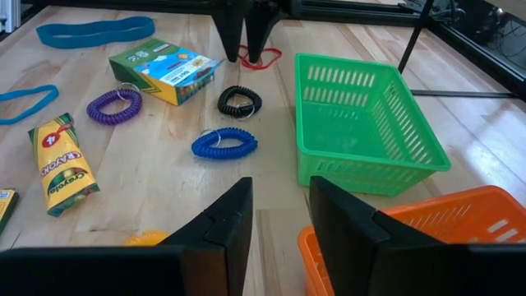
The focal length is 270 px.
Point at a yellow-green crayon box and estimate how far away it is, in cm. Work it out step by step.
Pixel: (168, 71)
Opposite edges: (118, 55), (204, 85)
Size in pixels = √((204 − 118)² + (85 − 55)²) = 91 px
Physical size ≈ 10.5 cm
Depth = focal length × physical size ÷ size in pixels = 270 × 10.5 ÷ 91 = 31.2 cm
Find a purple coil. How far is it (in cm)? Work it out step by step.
Pixel: (110, 119)
Opposite edges: (90, 117), (140, 96)
Size in pixels = √((140 − 90)² + (117 − 96)²) = 54 px
Physical size ≈ 5.2 cm
Depth = focal length × physical size ÷ size in pixels = 270 × 5.2 ÷ 54 = 26.0 cm
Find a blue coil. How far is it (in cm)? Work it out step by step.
Pixel: (203, 150)
Opposite edges: (192, 143), (256, 143)
Size in pixels = 256 − 192 = 64 px
Physical size ≈ 6.0 cm
Depth = focal length × physical size ÷ size in pixels = 270 × 6.0 ÷ 64 = 25.3 cm
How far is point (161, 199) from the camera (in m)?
0.215
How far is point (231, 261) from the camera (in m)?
0.064
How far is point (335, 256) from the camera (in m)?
0.081
